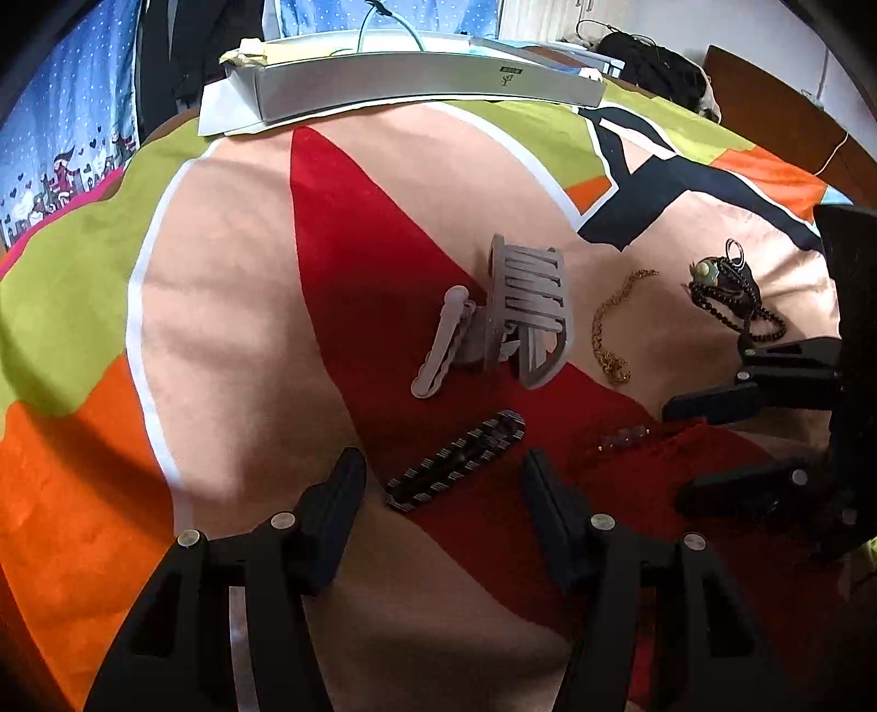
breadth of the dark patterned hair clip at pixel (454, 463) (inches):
0.5
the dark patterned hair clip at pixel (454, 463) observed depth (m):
0.117
